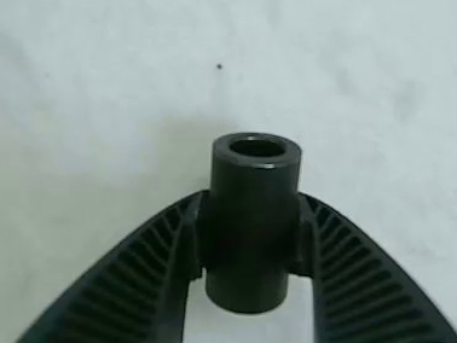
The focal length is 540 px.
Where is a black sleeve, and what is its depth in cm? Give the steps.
Position in the image: (253, 219)
Endpoints: (242, 312), (260, 133)
Span in pixels = √((260 - 242)² + (312 - 133)²) = 180 px
True span ≈ 4.0 cm
Depth = focal length × true span / span in pixels = 540 × 4.0 / 180 = 12.0 cm
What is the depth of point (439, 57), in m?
0.133
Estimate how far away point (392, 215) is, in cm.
13.8
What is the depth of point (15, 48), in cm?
13.2
